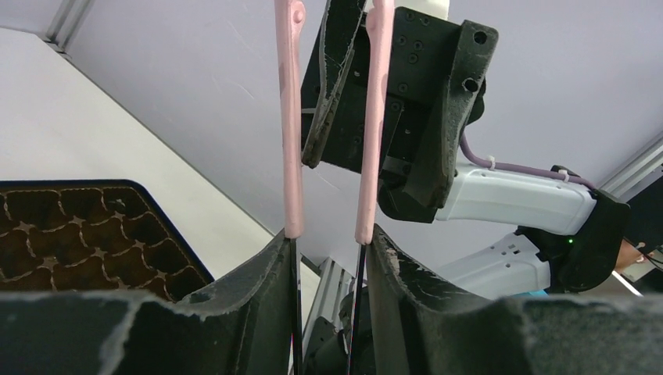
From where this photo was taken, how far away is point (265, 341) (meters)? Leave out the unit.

0.072

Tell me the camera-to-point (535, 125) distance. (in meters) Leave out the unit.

0.645

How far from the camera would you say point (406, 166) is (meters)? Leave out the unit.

0.220

